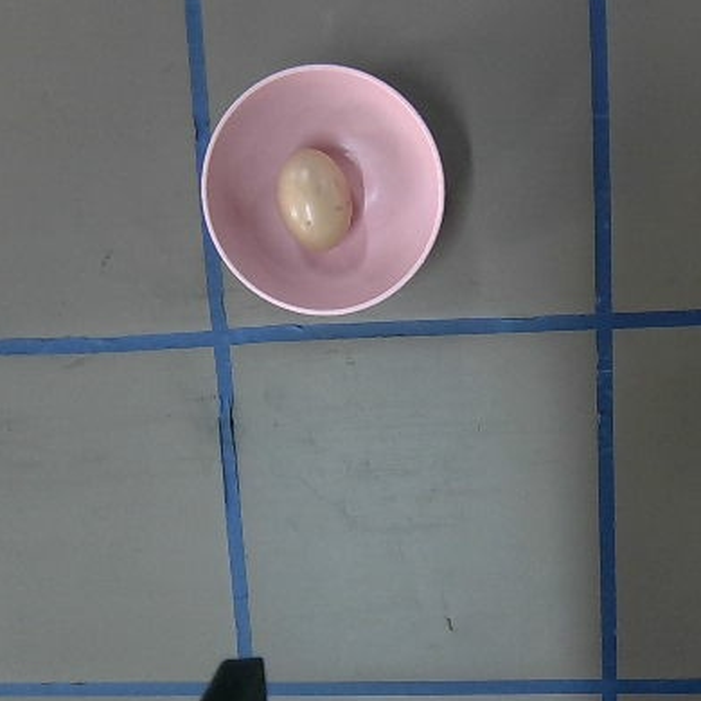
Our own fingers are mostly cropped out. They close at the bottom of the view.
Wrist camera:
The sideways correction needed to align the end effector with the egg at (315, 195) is 8.9 cm to the left.
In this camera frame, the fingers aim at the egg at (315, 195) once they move up.
